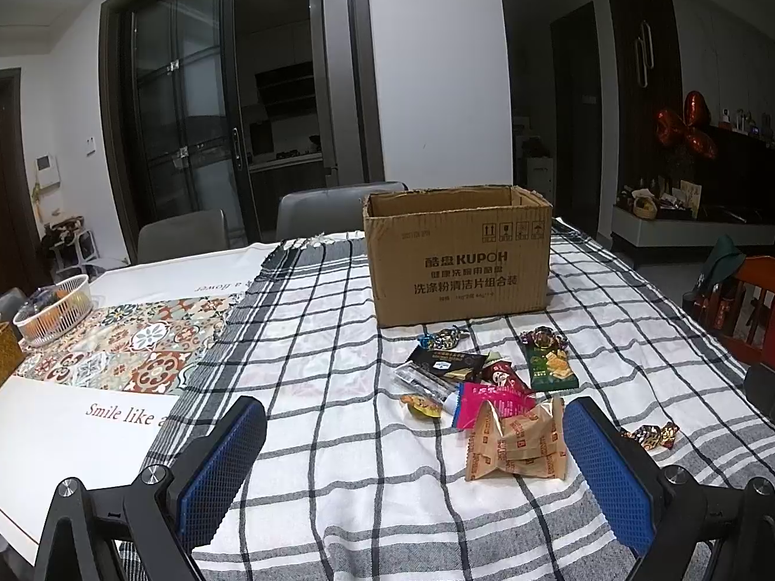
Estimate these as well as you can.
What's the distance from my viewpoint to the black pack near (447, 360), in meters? About 0.376 meters.
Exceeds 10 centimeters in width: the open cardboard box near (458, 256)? Yes.
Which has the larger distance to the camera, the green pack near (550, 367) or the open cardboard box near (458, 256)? I'd go with the open cardboard box.
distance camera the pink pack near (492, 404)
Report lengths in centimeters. It's roughly 27.7 centimeters from the lens.
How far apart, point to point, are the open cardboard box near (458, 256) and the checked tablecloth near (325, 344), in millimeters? 202 millimeters or so.
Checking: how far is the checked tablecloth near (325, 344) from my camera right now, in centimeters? 45.2 centimeters, roughly.
